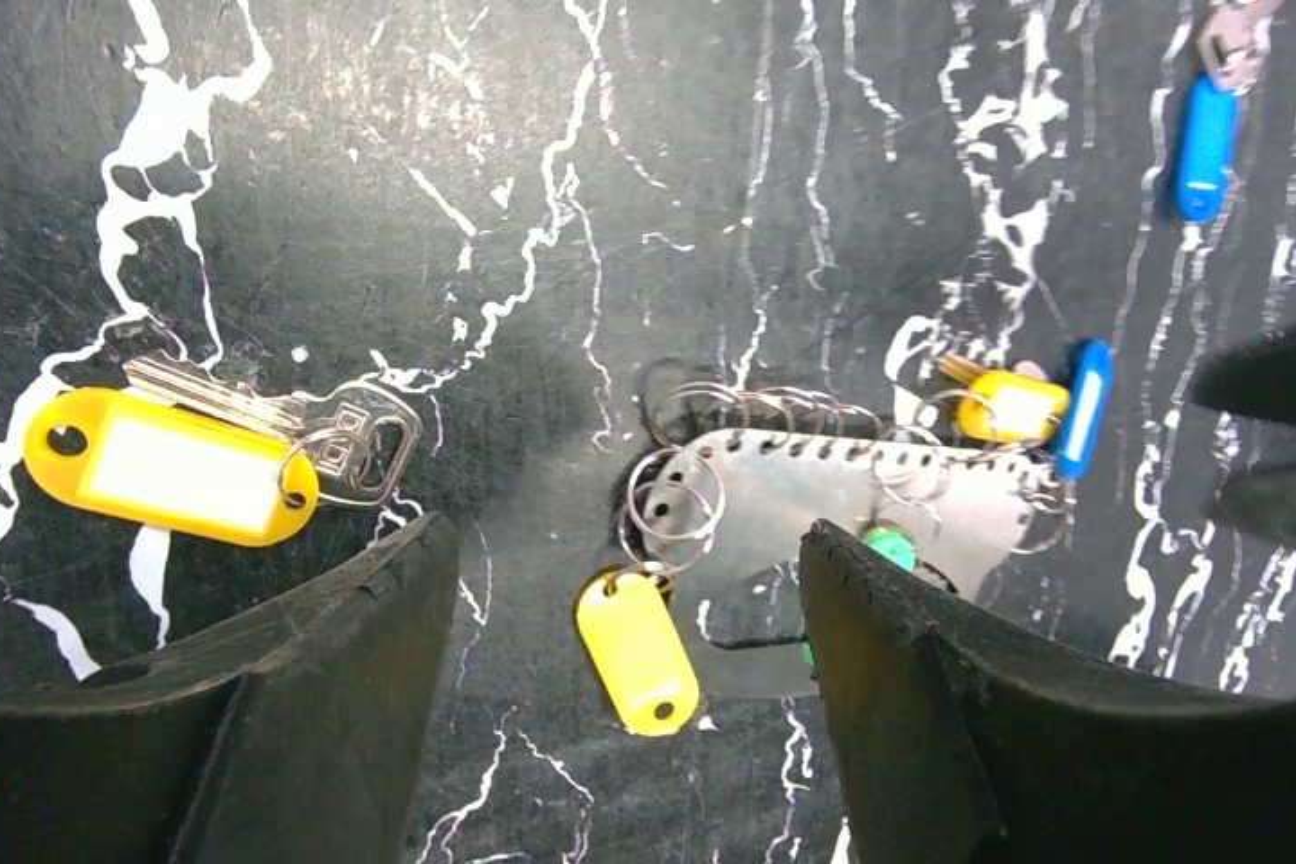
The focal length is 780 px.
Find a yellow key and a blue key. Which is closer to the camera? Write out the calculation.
Yellow key: at (144, 463), depth: about 14.0 cm
Blue key: at (1210, 121), depth: about 25.3 cm
Depths: 14.0 < 25.3
Answer: yellow key
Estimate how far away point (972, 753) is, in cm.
7.4
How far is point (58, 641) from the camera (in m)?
0.144
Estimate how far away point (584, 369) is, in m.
0.179
